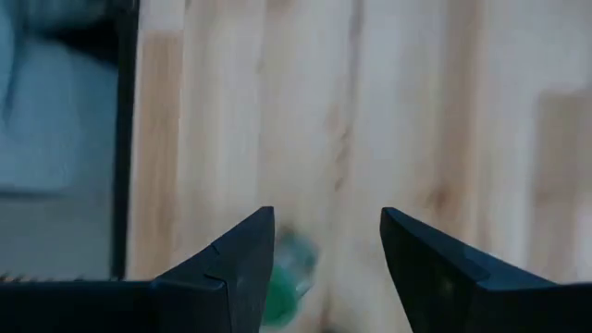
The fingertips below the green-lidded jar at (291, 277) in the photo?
No.

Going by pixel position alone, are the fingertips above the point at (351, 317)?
Yes.

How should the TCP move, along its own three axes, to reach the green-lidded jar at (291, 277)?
0.017 metres left, then 0.081 metres down, then 0.064 metres forward.

